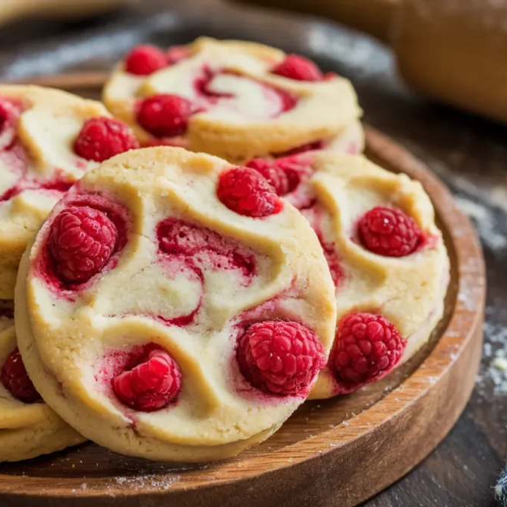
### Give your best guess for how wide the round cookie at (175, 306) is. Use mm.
roughly 73mm

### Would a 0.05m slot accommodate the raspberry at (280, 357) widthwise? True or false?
True

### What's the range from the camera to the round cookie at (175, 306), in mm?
284mm.

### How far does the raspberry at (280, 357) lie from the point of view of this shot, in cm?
27.2cm, roughly.

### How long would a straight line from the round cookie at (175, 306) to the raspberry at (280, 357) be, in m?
Approximately 0.029m.

